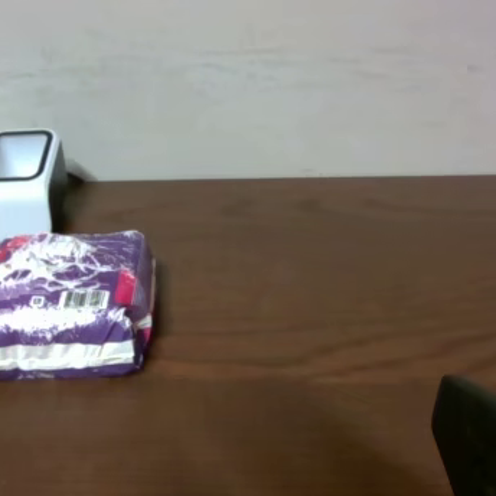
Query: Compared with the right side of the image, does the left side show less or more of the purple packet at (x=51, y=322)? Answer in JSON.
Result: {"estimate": "more"}
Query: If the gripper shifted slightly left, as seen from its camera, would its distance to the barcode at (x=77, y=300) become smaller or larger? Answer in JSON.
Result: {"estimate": "smaller"}
